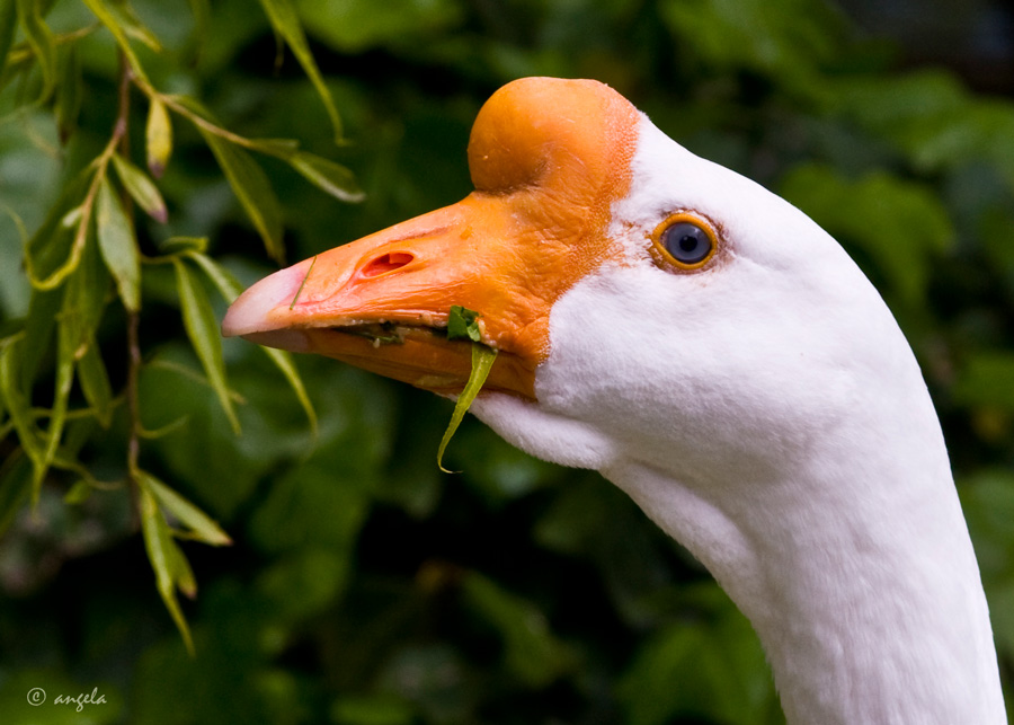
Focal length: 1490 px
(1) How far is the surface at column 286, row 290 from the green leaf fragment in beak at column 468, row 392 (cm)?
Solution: The distance is about 4.9 centimeters.
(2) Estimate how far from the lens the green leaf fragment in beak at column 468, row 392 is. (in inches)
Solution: The depth is 13.8 inches.
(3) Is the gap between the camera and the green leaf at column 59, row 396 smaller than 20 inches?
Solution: yes
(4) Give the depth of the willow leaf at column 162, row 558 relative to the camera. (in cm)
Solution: Roughly 36.5 centimeters from the viewpoint.
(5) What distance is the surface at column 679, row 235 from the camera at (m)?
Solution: The depth is 0.352 meters.
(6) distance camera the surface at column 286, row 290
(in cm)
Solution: Roughly 34.9 centimeters.
